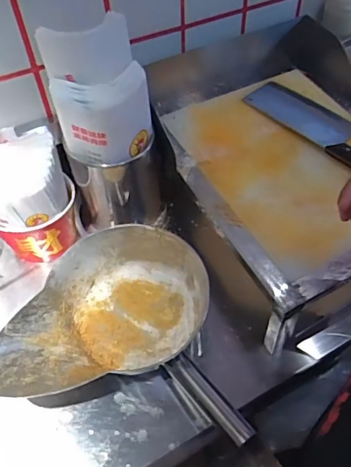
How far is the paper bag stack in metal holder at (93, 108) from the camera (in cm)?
65.9
